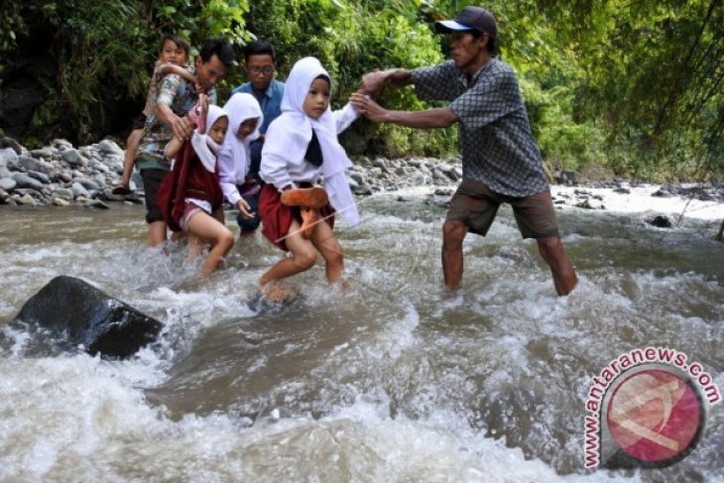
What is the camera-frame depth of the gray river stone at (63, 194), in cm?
823.4
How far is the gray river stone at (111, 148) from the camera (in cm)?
1038.3
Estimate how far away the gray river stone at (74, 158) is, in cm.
937.5
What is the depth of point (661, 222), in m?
9.34
